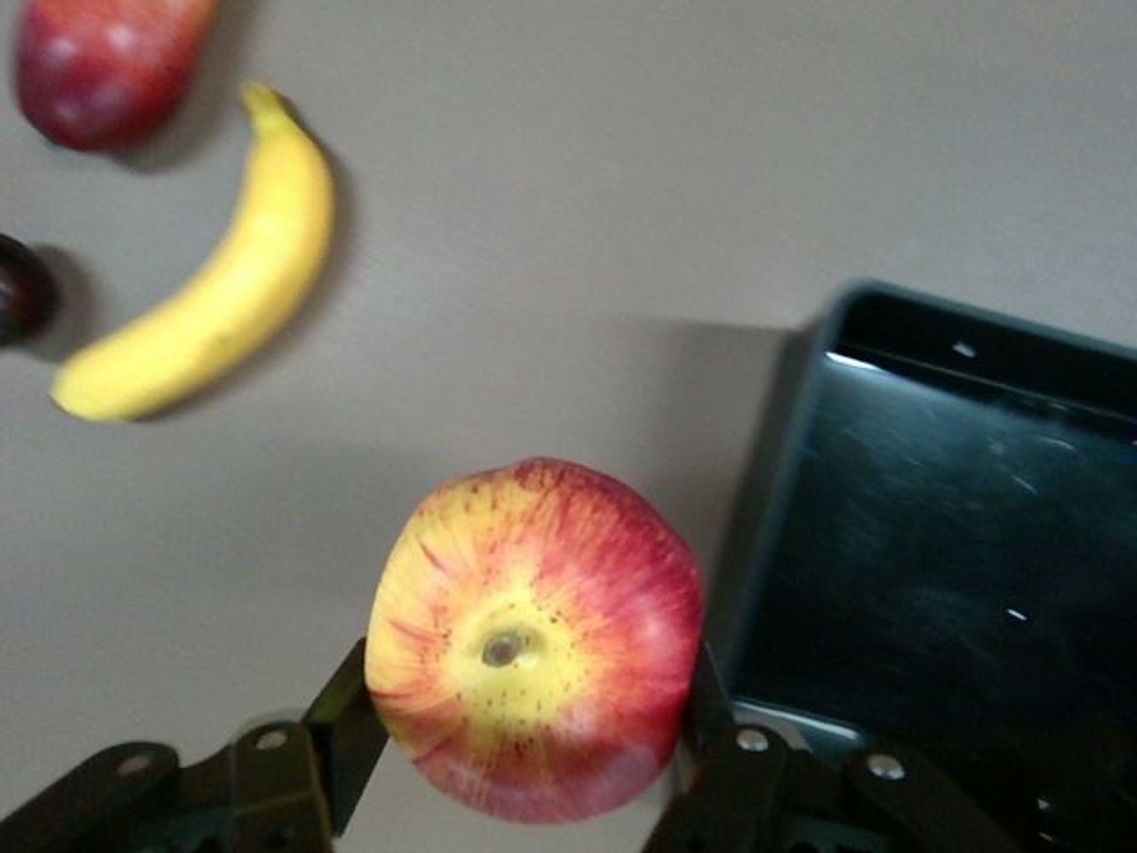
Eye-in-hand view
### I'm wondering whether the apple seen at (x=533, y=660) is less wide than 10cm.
Yep.

